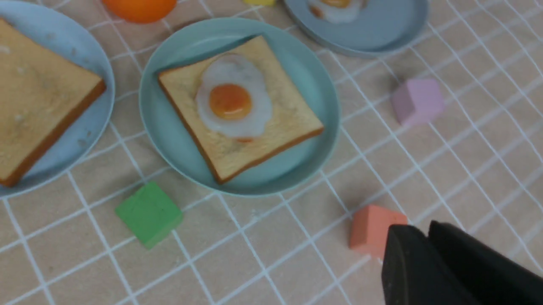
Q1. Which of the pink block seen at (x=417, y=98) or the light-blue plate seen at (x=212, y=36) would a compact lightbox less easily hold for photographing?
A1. The light-blue plate.

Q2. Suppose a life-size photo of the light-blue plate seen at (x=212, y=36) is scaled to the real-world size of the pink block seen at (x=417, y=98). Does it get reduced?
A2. Yes.

